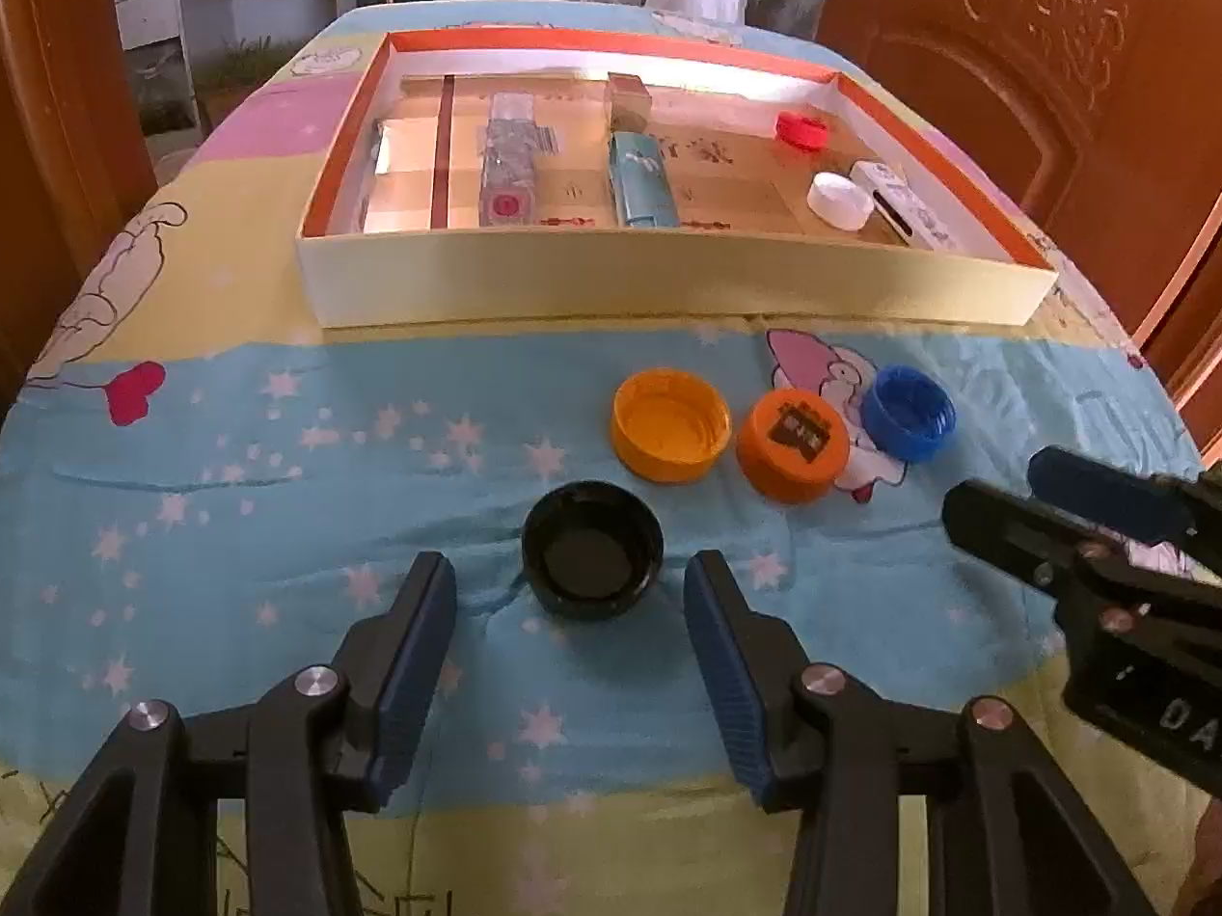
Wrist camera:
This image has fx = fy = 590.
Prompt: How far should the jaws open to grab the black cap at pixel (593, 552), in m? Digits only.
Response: 0.030

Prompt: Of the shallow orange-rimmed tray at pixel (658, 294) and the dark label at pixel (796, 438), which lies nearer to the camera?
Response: dark label

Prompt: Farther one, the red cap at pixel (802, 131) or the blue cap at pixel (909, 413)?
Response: red cap

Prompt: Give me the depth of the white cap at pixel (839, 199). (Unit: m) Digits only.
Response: 0.232

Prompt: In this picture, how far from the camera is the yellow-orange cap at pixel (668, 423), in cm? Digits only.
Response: 15.2

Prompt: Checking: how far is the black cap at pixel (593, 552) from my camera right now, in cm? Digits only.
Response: 12.9

